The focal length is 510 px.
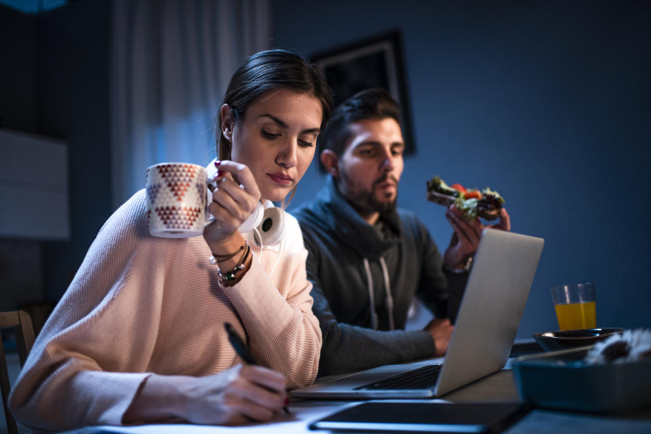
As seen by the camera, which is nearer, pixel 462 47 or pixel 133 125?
pixel 462 47

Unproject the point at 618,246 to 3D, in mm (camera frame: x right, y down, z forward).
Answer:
(1335, 135, 2344)

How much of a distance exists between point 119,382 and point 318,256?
1.14 m

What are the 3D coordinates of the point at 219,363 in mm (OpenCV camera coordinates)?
(-215, 296, 1040)

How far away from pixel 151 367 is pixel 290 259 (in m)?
0.43

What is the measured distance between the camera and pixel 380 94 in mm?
2125

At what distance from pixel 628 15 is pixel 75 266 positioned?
3878 mm

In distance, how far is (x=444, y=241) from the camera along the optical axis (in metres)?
2.78

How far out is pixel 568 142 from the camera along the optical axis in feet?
8.06

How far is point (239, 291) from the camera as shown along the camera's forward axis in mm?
1013

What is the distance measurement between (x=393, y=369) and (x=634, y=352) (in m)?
0.65

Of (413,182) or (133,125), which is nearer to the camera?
(413,182)

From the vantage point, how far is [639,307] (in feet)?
7.55

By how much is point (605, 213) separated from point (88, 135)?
3596 mm

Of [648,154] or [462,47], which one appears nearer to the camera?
[648,154]

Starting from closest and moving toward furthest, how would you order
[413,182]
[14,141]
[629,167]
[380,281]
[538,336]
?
[538,336]
[380,281]
[629,167]
[413,182]
[14,141]

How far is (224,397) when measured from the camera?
0.70 m

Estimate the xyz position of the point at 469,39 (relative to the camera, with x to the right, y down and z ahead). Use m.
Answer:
(0.76, -0.93, 2.71)

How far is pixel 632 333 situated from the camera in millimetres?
806

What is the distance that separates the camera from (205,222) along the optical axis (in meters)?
0.92

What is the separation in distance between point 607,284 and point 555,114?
0.84 meters

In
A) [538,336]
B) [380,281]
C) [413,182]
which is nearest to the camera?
[538,336]

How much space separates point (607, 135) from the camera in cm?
238
